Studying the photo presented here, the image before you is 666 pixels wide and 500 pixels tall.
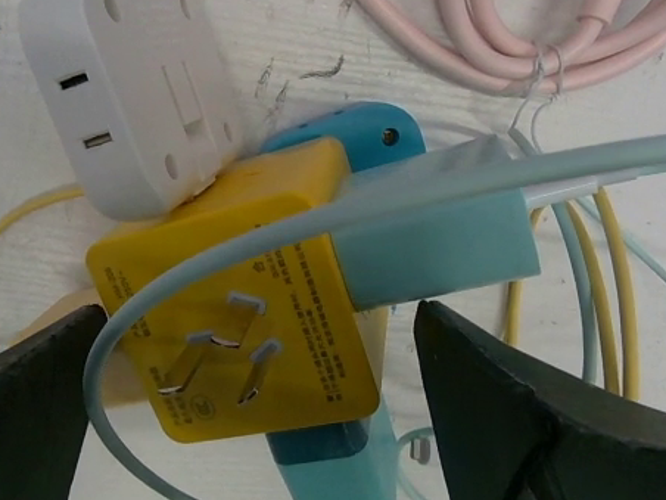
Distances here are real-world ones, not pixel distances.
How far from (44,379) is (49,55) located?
6.4 centimetres

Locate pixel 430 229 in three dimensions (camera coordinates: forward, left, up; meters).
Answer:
(0.130, -0.022, 0.005)

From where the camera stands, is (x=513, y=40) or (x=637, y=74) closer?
(x=513, y=40)

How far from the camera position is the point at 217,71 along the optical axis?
0.173 m

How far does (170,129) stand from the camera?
0.427 feet

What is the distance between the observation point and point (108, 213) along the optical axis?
123 millimetres

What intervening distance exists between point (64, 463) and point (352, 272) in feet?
0.244

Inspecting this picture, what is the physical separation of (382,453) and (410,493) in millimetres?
91

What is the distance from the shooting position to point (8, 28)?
0.165 meters

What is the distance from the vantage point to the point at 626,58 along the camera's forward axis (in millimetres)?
193

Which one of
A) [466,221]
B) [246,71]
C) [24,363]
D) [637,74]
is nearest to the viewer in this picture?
[24,363]

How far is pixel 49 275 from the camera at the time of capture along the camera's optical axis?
0.189 meters

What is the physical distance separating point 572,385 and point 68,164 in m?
0.159

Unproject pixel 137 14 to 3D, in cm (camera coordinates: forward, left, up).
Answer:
(12.6, 4.5, 5.4)

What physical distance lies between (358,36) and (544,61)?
2.41 inches

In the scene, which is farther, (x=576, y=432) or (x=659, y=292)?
(x=659, y=292)

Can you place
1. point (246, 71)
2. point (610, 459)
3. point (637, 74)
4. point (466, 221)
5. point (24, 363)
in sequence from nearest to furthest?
point (610, 459), point (24, 363), point (466, 221), point (246, 71), point (637, 74)

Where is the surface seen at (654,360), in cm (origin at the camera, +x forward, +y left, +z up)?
(25.5, -13.6, -4.7)

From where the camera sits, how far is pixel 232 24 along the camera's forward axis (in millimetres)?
180

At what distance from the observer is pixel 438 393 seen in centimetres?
13.4

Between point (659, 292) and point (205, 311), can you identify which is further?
point (659, 292)

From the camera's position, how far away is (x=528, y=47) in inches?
7.53
